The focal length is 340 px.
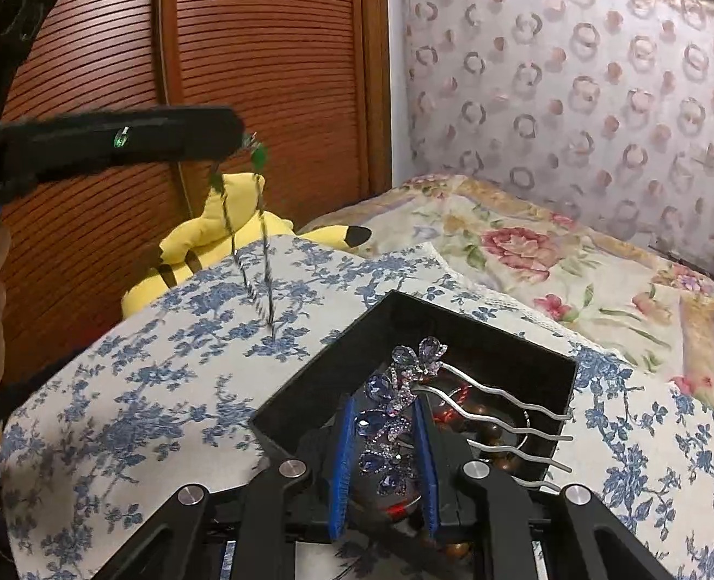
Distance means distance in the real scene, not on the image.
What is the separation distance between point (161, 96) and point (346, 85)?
657 mm

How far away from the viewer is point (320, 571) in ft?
0.413

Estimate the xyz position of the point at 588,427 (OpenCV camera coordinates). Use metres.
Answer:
(0.157, 0.090, 0.173)

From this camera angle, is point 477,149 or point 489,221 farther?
point 477,149

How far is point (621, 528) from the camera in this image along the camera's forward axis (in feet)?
0.136

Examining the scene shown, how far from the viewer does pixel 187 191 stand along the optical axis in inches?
30.17

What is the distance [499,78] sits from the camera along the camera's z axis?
1.515 meters

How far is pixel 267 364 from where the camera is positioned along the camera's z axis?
10.01 inches

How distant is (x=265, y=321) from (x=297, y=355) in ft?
0.189

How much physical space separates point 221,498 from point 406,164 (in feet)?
7.785

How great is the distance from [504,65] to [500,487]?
208.0cm

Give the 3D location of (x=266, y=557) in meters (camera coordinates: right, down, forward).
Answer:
(-0.018, 0.049, 0.046)

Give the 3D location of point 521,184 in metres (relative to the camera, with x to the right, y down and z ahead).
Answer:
(0.966, -0.656, 1.776)

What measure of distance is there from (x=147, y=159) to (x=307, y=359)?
0.198m

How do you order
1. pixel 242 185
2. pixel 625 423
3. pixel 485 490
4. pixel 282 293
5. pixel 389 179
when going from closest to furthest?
pixel 485 490 < pixel 625 423 < pixel 282 293 < pixel 242 185 < pixel 389 179

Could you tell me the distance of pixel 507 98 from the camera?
1.553m

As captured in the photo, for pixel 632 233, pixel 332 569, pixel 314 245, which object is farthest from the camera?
pixel 632 233

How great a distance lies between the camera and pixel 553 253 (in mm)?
905

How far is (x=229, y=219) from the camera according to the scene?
0.599m

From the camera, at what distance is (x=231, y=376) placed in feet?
0.808

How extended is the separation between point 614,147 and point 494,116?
0.719 metres

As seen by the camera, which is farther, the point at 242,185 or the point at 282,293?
the point at 242,185
